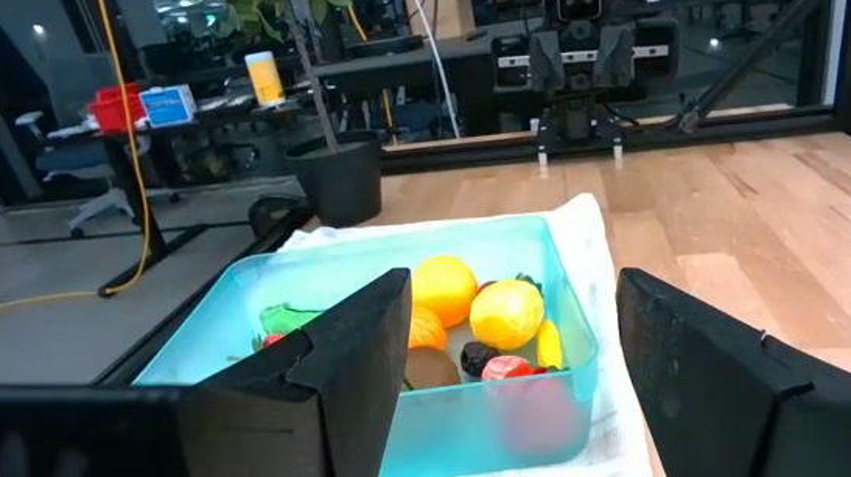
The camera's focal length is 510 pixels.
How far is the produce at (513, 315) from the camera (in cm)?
34.2
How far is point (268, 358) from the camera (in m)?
0.067
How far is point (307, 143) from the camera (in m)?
0.652
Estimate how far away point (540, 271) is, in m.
0.403
